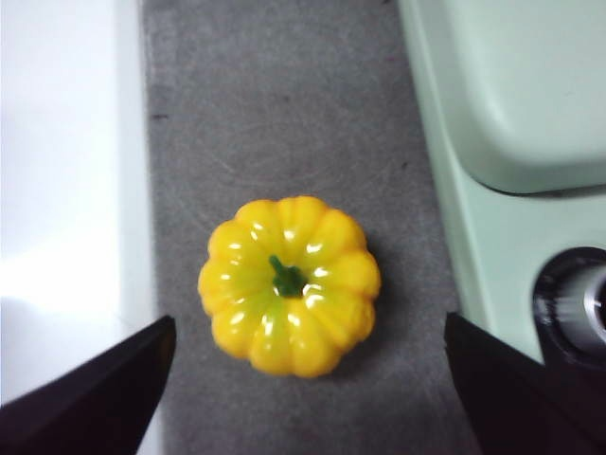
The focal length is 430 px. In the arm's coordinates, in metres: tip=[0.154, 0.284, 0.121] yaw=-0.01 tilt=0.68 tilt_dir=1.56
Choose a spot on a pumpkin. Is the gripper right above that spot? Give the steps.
Pumpkin: at (289, 285)
Going straight down, the gripper lands at: (311, 338)
Offset right in the picture: about -0.009 m
Offset up in the picture: about 0.019 m
Picture right, in the arm's axes = (cos(yaw), sin(yaw)) = (cos(-0.01), sin(-0.01)) = (1.000, -0.010)
Picture up, in the arm's axes = (-sin(yaw), cos(yaw)) = (0.010, 1.000)
Move = offset right * picture right + offset up * picture up = -0.009 * (1.000, -0.010) + 0.019 * (0.010, 1.000) = (-0.009, 0.019) m
Goal = tip + move = (0.154, 0.284) + (-0.009, 0.019) = (0.145, 0.303) m
Length of the move = sqrt((-0.009)^2 + 0.019^2) = 0.021 m
Lined up (within 0.02 m)? 0.021 >= 0.02, so no
